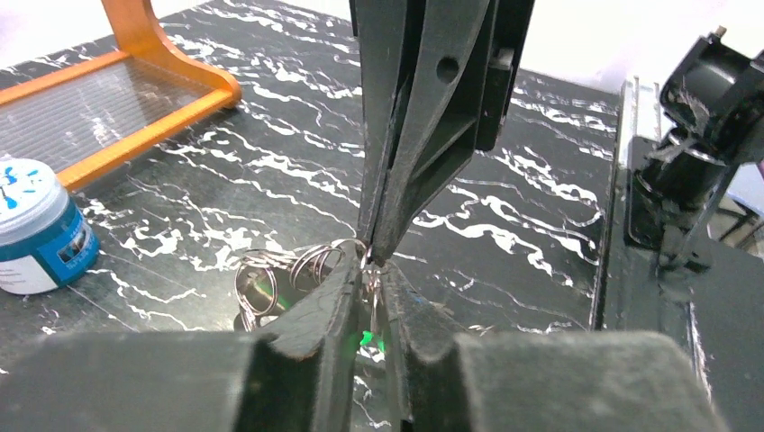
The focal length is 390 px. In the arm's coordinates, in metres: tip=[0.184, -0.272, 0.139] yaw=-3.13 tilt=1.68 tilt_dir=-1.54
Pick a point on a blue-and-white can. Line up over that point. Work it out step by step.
Blue-and-white can: pixel (49, 242)
Spot straight below the gripper: (352, 397)
Offset right in the image ~ -0.202 m
Offset up in the image ~ 0.073 m
Image right, in the arm's axes = (cos(yaw), sin(yaw)) = (cos(-3.13), sin(-3.13)) = (-1.000, -0.012)
Image up, in the arm's axes = (-sin(yaw), cos(yaw)) = (0.012, -1.000)
Move = offset right * image right + offset up * image up = -0.202 * (-1.000, -0.012) + 0.073 * (0.012, -1.000) = (0.203, -0.071) m
Goal = tip + move = (0.184, -0.272) + (0.203, -0.071) = (0.387, -0.343) m
Distance to move = sqrt(0.203**2 + (-0.071)**2) = 0.215 m
Lined up before the move (within 0.02 m)? 0.215 >= 0.02, so no
